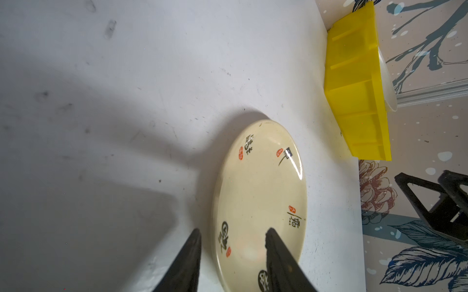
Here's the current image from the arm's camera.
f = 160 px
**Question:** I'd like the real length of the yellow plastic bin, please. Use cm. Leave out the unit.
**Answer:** 40.3

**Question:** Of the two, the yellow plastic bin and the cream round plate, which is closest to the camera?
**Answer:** cream round plate

